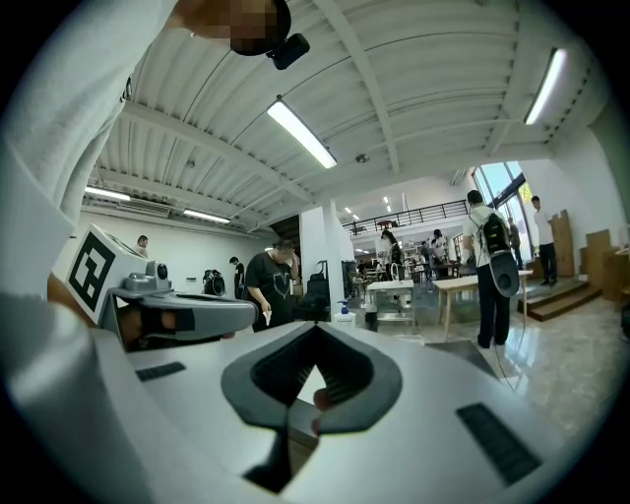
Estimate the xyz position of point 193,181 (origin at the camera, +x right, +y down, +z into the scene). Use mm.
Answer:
(-2083, -1155, 1970)

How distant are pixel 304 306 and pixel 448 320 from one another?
208.3cm

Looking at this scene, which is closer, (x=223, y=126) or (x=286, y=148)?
(x=223, y=126)

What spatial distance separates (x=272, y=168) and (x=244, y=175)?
485 millimetres

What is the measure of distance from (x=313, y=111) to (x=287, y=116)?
406mm

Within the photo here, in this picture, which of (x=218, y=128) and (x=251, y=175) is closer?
(x=218, y=128)

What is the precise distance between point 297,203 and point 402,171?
2.024 meters

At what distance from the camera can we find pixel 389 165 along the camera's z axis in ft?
6.998

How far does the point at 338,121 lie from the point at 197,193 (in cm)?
272.0

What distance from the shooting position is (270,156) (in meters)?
1.829

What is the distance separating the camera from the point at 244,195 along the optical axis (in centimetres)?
269.2

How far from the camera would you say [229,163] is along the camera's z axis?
1820mm

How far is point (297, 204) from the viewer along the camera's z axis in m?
2.951

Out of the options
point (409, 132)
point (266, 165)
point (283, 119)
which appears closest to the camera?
point (283, 119)

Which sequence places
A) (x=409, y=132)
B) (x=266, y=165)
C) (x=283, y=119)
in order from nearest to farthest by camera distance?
(x=283, y=119), (x=409, y=132), (x=266, y=165)

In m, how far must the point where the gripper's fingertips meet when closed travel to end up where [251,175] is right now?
2.630

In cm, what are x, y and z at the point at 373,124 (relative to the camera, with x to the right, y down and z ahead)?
(68.7, -149.9, 140.5)

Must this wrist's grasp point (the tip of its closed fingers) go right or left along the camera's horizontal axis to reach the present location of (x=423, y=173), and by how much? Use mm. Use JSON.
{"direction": "right", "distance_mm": 1739}

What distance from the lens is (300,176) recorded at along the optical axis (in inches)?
90.41

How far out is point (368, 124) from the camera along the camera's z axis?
141.0cm

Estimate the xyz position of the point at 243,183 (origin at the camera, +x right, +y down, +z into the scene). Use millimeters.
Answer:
(-1268, -1155, 2328)

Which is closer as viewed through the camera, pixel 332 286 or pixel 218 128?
pixel 218 128

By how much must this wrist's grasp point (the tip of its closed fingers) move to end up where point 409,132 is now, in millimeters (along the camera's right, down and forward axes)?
(1217, -1583, 1344)

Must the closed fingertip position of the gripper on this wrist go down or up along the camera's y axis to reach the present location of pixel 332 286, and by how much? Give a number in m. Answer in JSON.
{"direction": "down", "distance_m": 0.592}

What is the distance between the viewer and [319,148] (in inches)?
57.84

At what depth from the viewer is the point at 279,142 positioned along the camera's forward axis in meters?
1.617

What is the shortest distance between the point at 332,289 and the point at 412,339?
2.054 metres
